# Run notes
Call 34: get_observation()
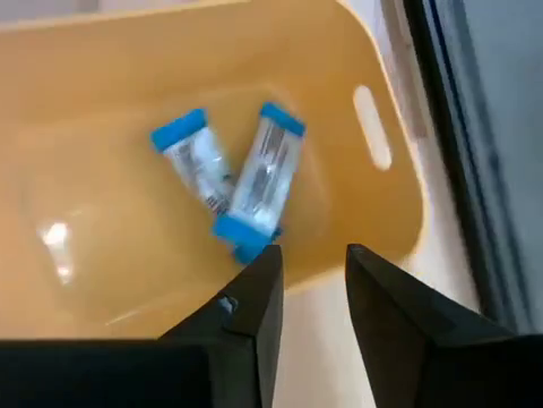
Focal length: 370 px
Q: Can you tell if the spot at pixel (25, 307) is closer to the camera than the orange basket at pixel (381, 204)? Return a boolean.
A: True
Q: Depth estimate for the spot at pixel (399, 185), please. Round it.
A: The estimated depth of the spot at pixel (399, 185) from the camera is 20 cm.
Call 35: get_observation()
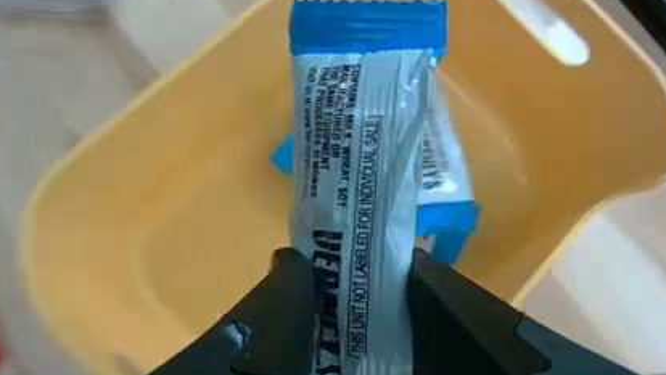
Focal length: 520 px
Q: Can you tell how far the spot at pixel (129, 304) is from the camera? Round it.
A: Relative to the camera, the spot at pixel (129, 304) sits at a depth of 20 cm.
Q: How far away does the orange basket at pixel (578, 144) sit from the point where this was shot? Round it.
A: Seen from the camera, the orange basket at pixel (578, 144) lies at a depth of 23 cm.
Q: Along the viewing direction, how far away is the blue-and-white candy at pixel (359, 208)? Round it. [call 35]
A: Relative to the camera, the blue-and-white candy at pixel (359, 208) sits at a depth of 10 cm.
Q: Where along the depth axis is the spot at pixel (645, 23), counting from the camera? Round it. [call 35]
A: The spot at pixel (645, 23) lies at roughly 29 cm from the camera.
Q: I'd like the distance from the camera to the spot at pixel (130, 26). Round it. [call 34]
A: The distance between the lens and the spot at pixel (130, 26) is 15 cm.
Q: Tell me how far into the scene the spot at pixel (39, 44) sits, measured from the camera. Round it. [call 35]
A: The spot at pixel (39, 44) sits 23 cm from the camera.
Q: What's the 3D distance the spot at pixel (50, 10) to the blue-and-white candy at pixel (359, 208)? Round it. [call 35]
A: Measured in 3D, the distance from the spot at pixel (50, 10) to the blue-and-white candy at pixel (359, 208) is 21 cm.
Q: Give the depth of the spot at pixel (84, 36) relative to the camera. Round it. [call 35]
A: Measured from the camera, the spot at pixel (84, 36) is 23 cm away.
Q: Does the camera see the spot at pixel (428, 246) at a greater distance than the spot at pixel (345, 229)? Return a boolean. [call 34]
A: True
